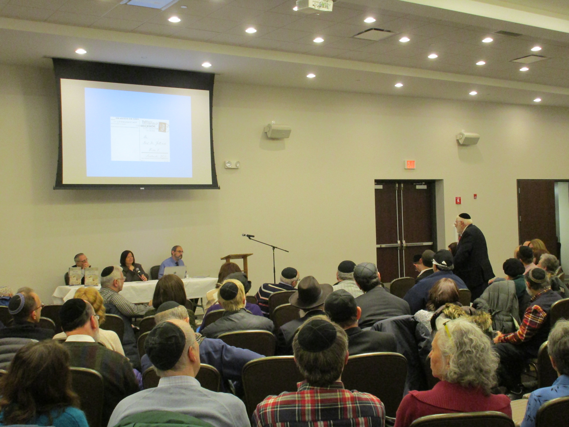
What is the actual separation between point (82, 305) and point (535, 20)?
629cm

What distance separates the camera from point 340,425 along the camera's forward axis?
1.65m

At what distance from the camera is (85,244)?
732cm

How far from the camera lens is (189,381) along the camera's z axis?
174 cm

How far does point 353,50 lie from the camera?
24.1 feet

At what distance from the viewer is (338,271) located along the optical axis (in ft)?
15.5

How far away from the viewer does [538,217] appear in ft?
37.2

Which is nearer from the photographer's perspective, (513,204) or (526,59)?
(526,59)

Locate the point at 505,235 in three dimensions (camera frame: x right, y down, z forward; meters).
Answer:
(4.66, 0.46, 10.83)

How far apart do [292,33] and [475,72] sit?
3.99 metres

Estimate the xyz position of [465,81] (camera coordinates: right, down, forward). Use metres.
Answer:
(3.18, -2.32, 9.03)

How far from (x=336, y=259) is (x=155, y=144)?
3.78 metres

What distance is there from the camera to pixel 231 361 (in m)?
2.72

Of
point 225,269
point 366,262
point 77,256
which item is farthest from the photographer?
point 77,256

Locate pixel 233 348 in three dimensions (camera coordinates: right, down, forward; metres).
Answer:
(-0.27, 0.72, 2.75)

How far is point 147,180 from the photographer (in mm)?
7465

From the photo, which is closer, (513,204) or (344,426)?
(344,426)

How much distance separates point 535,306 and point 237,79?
5945 millimetres

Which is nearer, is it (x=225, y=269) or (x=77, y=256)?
(x=225, y=269)

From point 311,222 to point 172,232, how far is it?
8.13 ft

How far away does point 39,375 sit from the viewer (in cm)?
170

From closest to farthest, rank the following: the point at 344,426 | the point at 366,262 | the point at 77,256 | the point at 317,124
1. the point at 344,426
2. the point at 366,262
3. the point at 77,256
4. the point at 317,124

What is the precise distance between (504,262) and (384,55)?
162 inches
